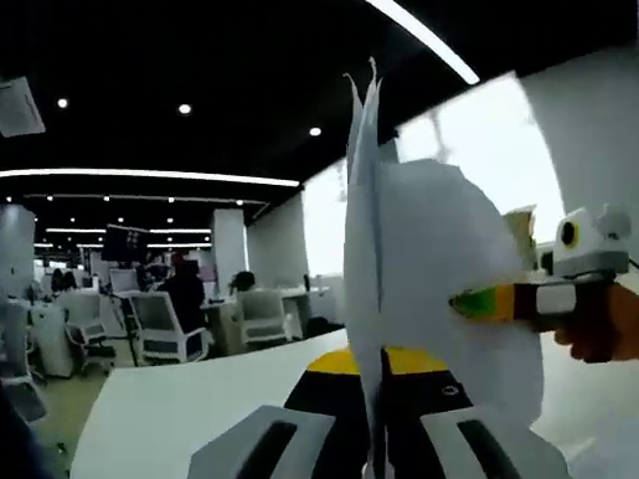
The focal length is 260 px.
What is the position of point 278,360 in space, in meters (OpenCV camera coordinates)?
(-0.143, 0.379, 0.762)

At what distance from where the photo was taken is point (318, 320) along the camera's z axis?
330.2 centimetres

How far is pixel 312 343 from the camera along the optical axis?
0.937 meters

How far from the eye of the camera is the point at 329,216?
4350 millimetres

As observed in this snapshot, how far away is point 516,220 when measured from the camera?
4.193 ft

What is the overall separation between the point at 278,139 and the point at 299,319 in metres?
2.527

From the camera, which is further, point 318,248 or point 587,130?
point 318,248

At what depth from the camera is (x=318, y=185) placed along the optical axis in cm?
463.3

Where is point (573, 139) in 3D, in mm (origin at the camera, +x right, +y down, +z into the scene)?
(2141, -859, 1313)

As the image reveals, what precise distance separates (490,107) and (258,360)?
286.2 centimetres

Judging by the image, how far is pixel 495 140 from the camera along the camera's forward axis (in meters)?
2.016

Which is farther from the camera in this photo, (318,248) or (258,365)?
(318,248)

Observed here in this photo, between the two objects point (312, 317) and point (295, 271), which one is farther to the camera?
point (295, 271)

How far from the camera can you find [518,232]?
1275mm

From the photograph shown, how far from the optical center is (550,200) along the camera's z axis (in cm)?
160.5

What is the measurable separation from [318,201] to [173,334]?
11.370 feet

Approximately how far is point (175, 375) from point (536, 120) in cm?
299.9
